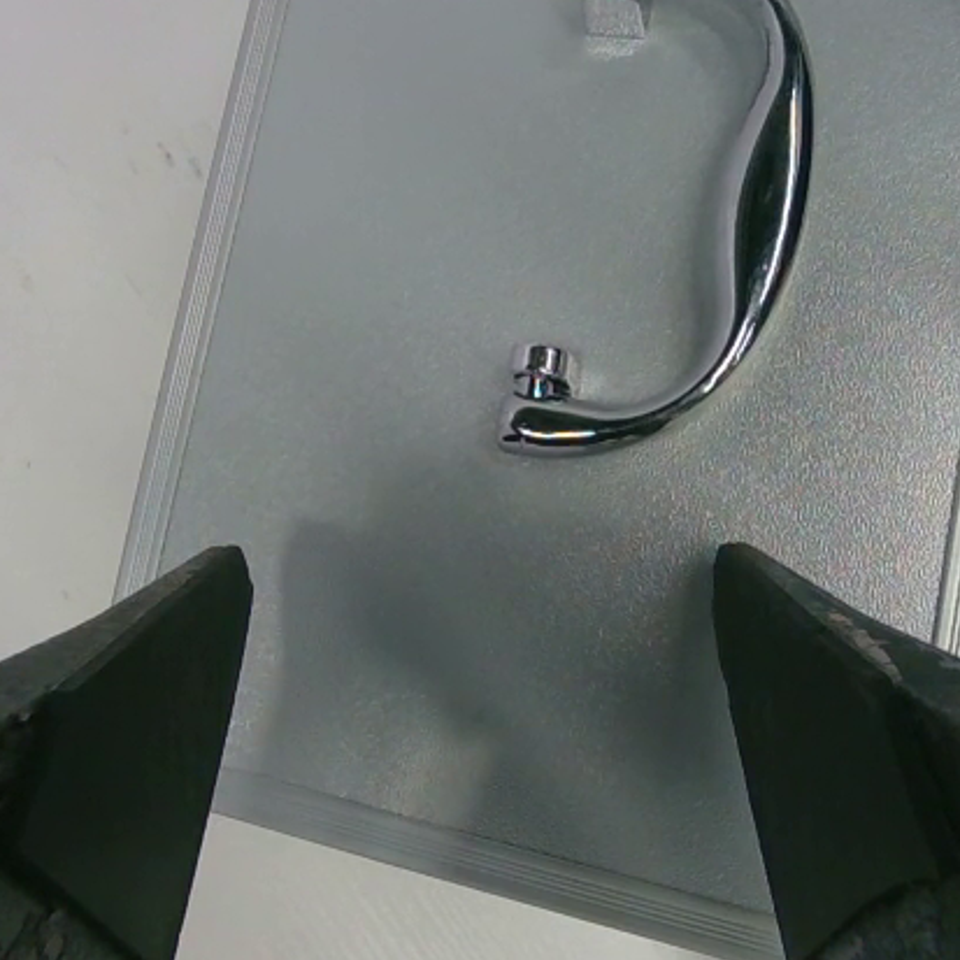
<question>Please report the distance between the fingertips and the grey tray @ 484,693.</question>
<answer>About 25 millimetres.</answer>
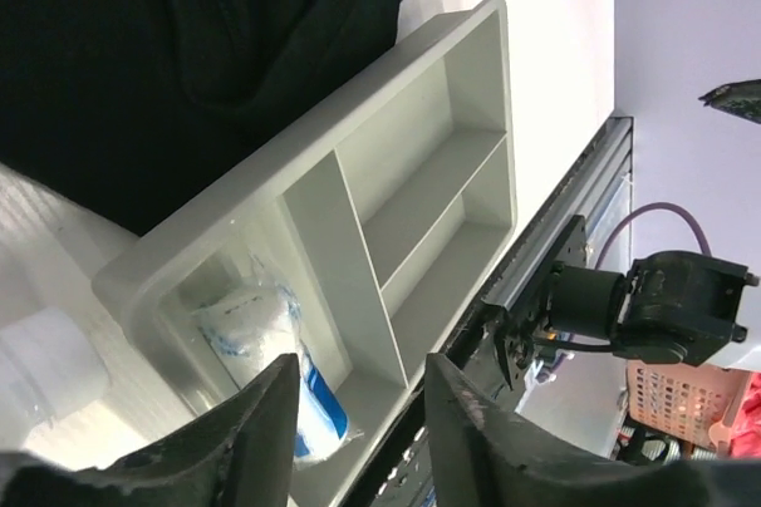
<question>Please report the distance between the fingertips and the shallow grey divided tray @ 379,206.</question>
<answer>About 121 millimetres.</answer>
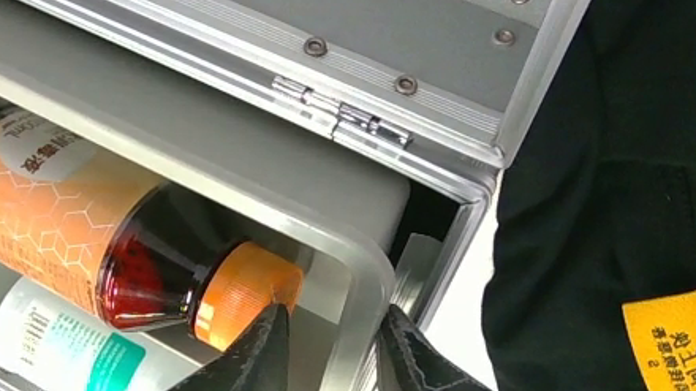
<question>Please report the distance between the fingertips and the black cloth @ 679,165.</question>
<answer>About 116 millimetres.</answer>
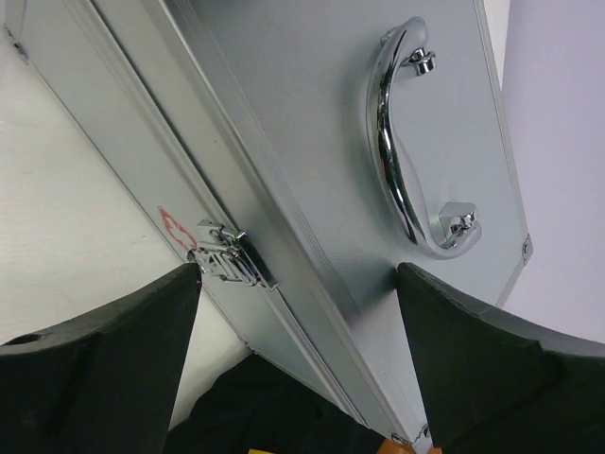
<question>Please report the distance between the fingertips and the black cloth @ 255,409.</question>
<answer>About 178 millimetres.</answer>
